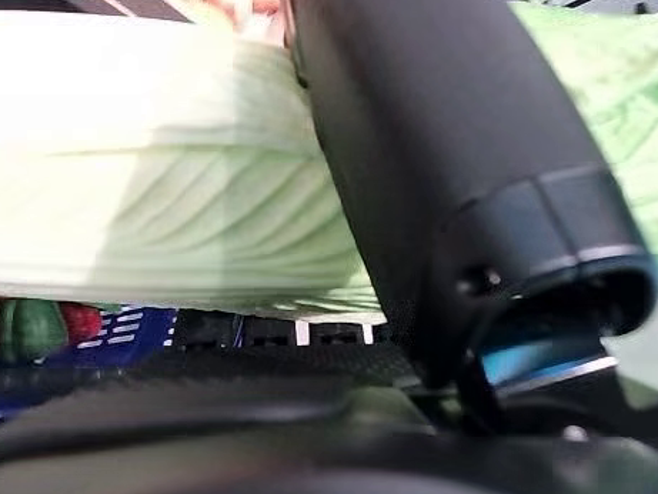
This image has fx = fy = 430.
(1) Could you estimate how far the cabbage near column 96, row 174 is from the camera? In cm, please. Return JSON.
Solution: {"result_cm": 9.8}
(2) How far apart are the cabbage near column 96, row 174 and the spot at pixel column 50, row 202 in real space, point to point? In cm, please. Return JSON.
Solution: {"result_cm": 1.4}
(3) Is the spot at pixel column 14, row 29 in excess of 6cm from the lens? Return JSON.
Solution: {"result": true}
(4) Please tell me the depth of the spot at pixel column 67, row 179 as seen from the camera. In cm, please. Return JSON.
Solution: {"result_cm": 9.8}
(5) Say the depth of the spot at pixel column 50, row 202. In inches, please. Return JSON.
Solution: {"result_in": 3.9}
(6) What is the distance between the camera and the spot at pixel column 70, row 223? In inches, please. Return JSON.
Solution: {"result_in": 4.0}
